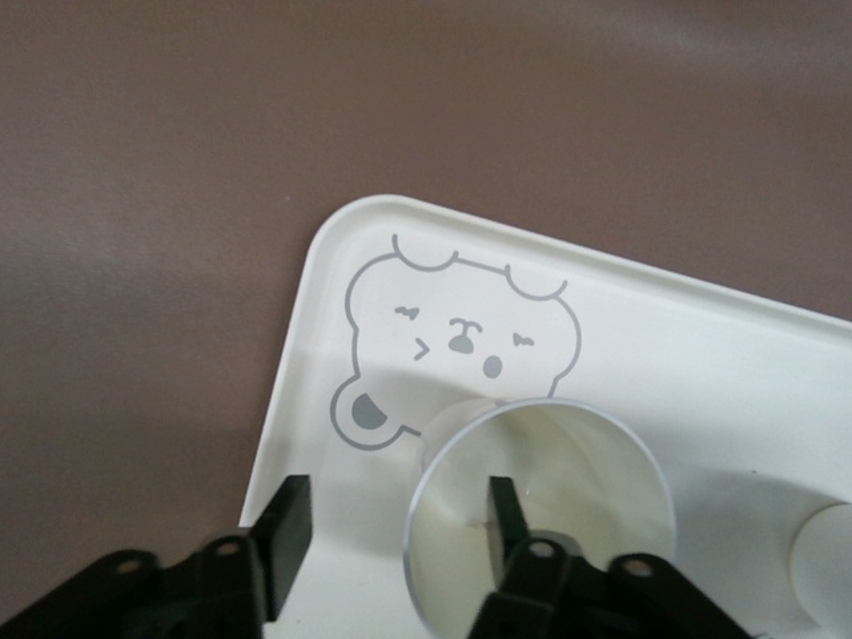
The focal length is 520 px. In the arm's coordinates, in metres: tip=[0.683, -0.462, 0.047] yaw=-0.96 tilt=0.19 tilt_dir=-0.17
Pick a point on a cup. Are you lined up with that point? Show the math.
Cup: pixel (571, 453)
Going straight down, the gripper lands at: (397, 520)
Offset right in the picture ≈ 0.072 m
Offset up in the picture ≈ 0.011 m
Picture right, in the arm's axes = (cos(yaw), sin(yaw)) = (cos(-0.96), sin(-0.96)) = (0.574, -0.819)
Picture up, in the arm's axes = (-sin(yaw), cos(yaw)) = (0.819, 0.574)
Move = offset right × picture right + offset up × picture up = 0.072 × (0.574, -0.819) + 0.011 × (0.819, 0.574) = (0.050, -0.053) m
Goal = tip + move = (0.683, -0.462) + (0.050, -0.053) = (0.733, -0.515) m
Length of the move = √(0.050² + (-0.053)²) = 0.073 m
Lined up (within 0.02 m)? 0.073 ≥ 0.02, so no
